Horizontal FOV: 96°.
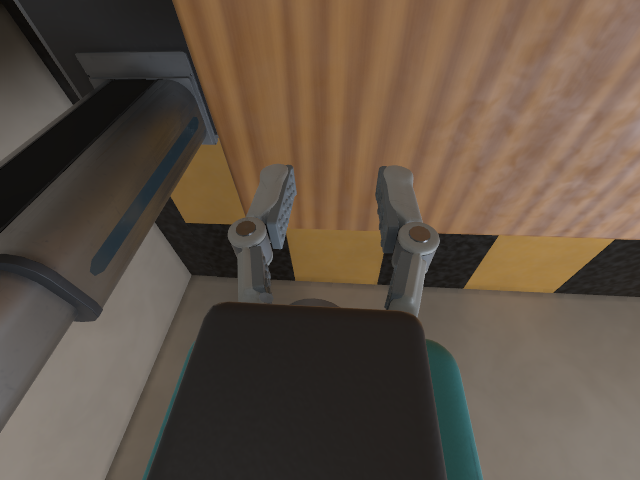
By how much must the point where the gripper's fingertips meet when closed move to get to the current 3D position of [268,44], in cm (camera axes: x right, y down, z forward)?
(-6.6, -20.8, 21.7)

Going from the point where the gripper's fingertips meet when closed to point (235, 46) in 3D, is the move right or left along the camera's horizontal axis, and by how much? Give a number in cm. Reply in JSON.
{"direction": "left", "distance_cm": 10.5}

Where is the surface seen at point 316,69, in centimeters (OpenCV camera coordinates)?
(-0.4, -20.7, 35.2)

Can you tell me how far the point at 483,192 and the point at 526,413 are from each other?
1705 millimetres

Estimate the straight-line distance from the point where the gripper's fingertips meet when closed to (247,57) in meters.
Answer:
0.318

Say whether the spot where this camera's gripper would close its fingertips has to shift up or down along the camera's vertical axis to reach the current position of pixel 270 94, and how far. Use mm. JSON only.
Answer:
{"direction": "up", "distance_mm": 172}

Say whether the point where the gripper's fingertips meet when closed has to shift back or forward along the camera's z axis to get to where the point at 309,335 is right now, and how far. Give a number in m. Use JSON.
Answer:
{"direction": "back", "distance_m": 0.080}

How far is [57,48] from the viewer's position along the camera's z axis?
79.5cm

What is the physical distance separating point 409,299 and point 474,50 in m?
0.365

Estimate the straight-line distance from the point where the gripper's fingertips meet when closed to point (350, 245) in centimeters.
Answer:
166.9

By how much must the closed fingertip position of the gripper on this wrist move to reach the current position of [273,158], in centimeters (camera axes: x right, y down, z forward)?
(-7.9, -11.0, 33.7)

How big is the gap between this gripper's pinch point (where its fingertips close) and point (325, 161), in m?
0.350

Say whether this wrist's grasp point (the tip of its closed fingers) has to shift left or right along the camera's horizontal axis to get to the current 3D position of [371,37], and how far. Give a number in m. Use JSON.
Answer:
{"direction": "right", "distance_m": 0.051}

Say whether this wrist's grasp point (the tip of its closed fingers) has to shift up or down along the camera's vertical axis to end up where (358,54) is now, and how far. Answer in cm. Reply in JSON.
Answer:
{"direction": "up", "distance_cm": 19.6}

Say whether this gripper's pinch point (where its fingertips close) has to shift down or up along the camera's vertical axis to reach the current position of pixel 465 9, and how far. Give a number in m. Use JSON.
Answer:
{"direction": "up", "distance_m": 0.218}

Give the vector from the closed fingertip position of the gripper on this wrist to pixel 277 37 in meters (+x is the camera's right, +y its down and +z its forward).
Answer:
(-0.054, -0.211, 0.211)

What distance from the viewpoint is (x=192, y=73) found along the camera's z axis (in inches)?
32.00

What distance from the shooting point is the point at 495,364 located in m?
1.723

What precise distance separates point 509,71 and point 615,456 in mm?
2079

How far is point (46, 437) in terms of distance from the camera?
1.152 meters
